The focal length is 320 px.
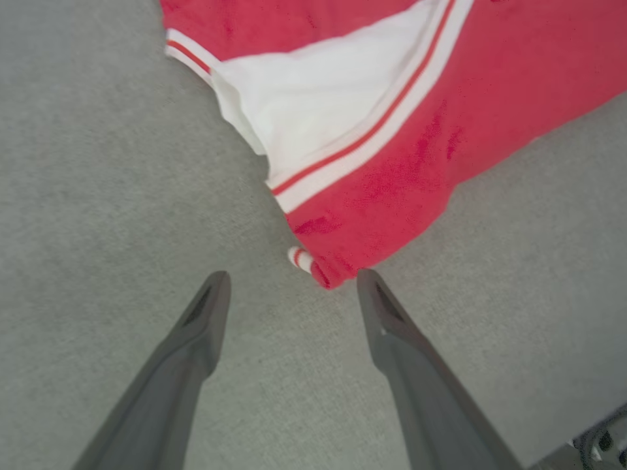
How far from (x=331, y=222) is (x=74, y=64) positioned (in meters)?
0.18

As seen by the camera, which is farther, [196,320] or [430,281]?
[430,281]

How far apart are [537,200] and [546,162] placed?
25mm

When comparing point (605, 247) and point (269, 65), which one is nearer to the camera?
point (269, 65)

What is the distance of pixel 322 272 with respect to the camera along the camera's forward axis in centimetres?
17.1

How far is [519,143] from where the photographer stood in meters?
0.19

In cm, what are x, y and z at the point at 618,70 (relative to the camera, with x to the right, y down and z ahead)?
(19.3, -10.4, 19.7)

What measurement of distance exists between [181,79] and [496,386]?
26.6 cm

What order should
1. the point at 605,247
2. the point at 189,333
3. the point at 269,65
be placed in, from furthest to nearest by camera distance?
1. the point at 605,247
2. the point at 269,65
3. the point at 189,333

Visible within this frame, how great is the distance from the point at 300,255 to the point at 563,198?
0.17 m

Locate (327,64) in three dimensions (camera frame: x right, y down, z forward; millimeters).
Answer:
(7, -90, 165)

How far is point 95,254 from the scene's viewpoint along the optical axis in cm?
16.9

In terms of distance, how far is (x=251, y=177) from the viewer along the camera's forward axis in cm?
17.6

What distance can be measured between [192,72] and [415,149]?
0.439ft

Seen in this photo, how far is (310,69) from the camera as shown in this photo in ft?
0.54

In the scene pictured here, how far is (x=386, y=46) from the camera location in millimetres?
171

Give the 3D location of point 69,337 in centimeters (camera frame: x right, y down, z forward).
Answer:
(-13.4, 5.7, 16.7)

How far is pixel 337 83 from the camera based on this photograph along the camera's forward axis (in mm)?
164

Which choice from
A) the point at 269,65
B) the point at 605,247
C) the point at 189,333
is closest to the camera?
the point at 189,333

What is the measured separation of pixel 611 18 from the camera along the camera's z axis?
0.648ft

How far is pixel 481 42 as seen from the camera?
7.14 inches

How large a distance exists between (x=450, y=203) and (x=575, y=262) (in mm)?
96
